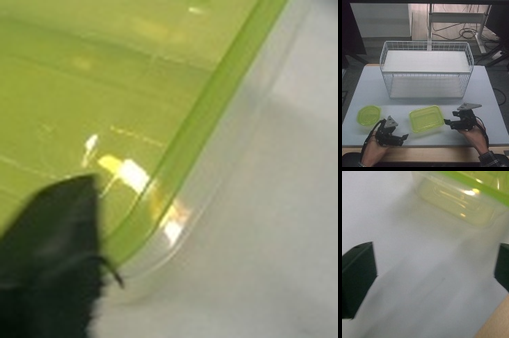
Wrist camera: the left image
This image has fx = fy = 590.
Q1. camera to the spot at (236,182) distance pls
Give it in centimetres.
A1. 17.6 centimetres

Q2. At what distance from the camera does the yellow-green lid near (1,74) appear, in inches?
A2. 8.3 inches

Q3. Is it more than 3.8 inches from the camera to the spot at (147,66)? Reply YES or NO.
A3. YES

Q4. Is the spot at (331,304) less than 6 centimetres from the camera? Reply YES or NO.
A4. NO

